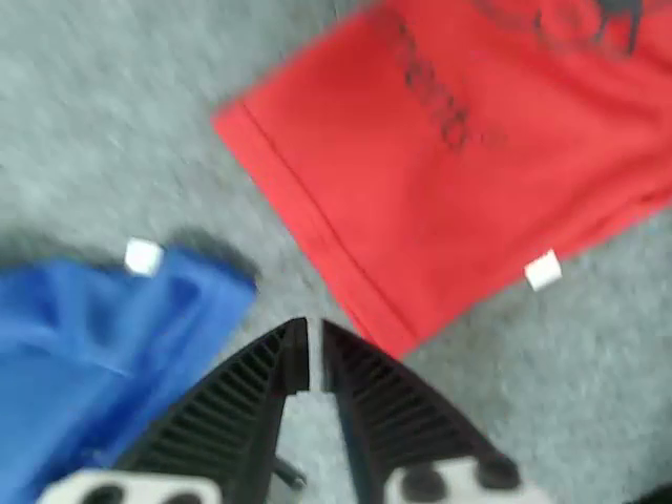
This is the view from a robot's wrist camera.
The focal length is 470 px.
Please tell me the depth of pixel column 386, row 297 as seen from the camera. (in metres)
0.220 metres.

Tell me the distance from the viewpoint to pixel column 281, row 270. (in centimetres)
Estimated at 22.1 centimetres.

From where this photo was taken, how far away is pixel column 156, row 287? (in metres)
The depth is 0.206 metres.

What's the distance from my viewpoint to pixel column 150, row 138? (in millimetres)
Approximately 210 millimetres.

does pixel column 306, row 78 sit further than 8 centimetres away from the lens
Yep

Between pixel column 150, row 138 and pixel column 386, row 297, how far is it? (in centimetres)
Around 12.8 centimetres.

